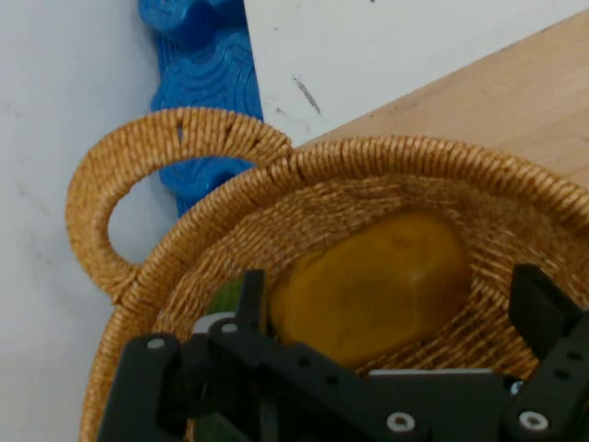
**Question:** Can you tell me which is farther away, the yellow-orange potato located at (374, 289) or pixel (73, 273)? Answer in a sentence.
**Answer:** Pixel (73, 273) is the more distant one.

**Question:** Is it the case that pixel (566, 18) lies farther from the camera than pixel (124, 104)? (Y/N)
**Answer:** N

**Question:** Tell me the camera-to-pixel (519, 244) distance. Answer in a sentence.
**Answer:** Its depth is about 0.240 meters.

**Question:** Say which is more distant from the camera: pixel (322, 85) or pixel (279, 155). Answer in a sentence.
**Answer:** Pixel (322, 85) is deeper.

